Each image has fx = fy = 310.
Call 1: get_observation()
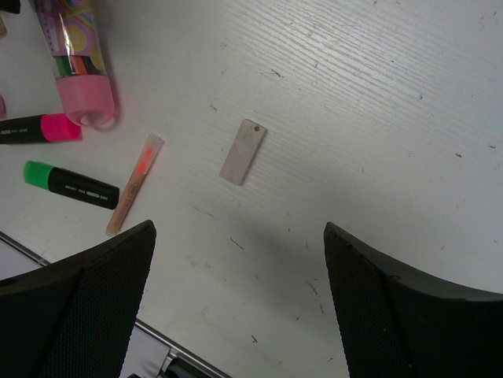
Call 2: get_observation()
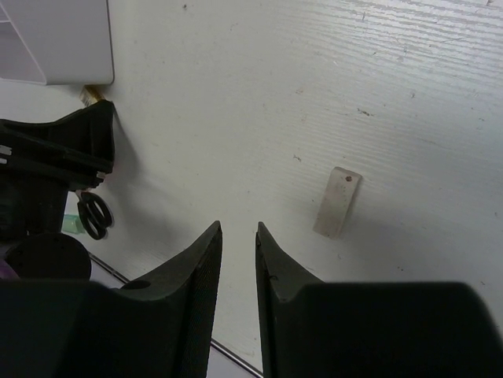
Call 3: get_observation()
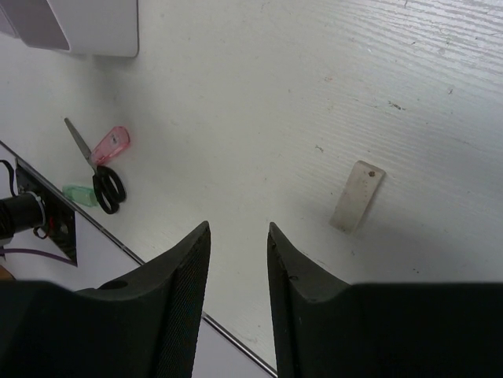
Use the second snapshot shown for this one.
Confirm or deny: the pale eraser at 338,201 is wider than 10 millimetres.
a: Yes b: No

a

